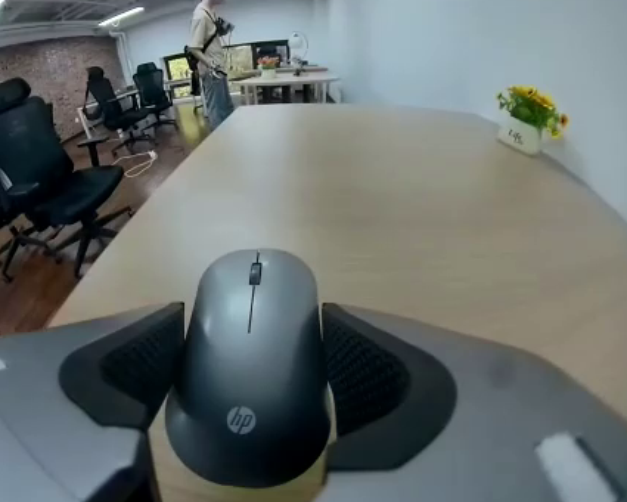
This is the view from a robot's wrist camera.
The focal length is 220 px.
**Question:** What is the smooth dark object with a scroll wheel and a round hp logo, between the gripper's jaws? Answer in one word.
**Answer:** Mouse

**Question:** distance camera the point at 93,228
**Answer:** 950 millimeters

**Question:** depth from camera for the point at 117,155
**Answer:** 2056 millimeters

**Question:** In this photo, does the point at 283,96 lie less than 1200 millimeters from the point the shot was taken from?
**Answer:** no

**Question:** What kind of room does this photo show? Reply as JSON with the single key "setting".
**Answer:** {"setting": "office"}

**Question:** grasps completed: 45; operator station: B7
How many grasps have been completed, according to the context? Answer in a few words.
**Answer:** 45 grasps

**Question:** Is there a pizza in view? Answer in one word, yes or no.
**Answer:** No

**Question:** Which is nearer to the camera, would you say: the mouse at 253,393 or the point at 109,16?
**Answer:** the mouse at 253,393

